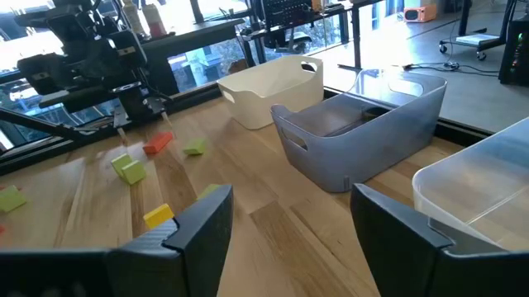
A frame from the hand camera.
Question: Quick one: fingertip distance to the light green cube-like block located at (195,148), in inches? Answer in JSON.
Answer: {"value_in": 15.0}

